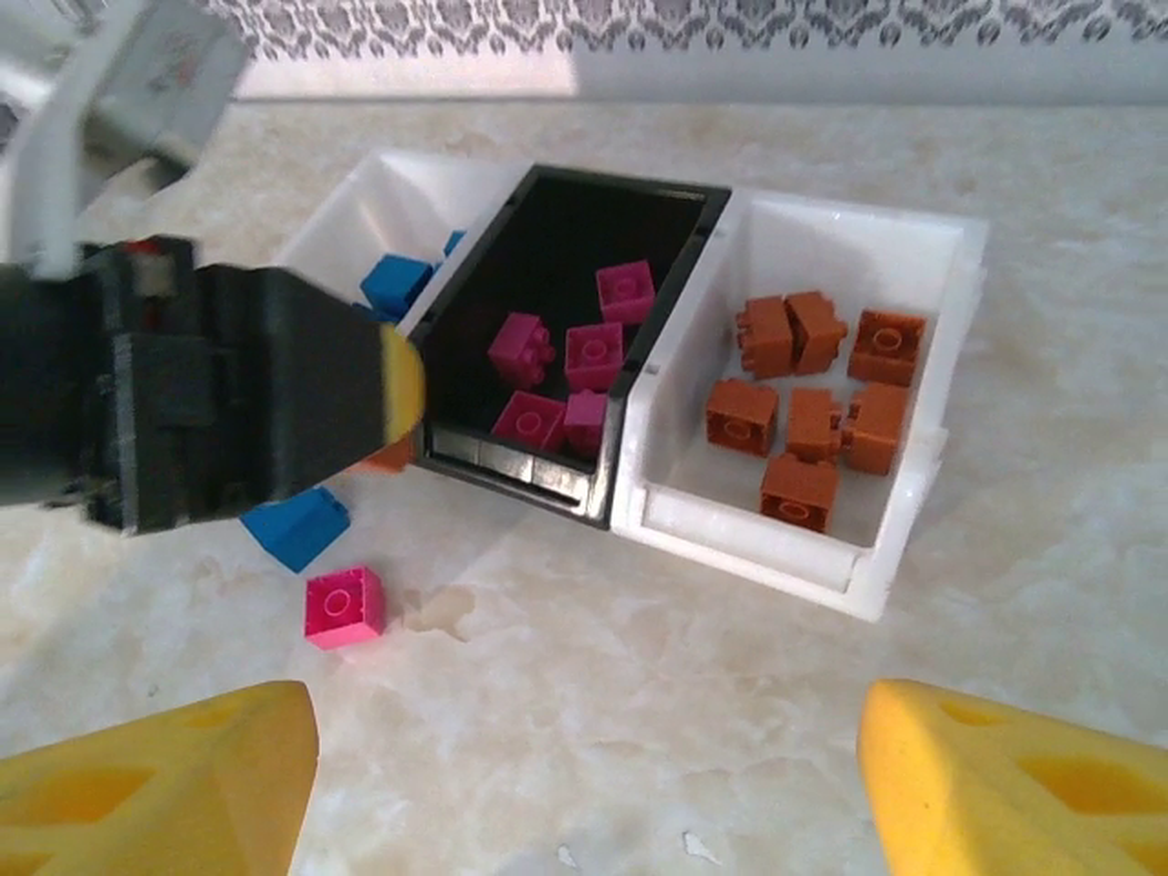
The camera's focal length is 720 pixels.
| the black container or the orange-brown brick located at (740, 409) in front | the orange-brown brick |
| the pink lego located at (347, 601) width | 37 mm |
| the orange-brown brick located at (740, 409) est. width | 35 mm |
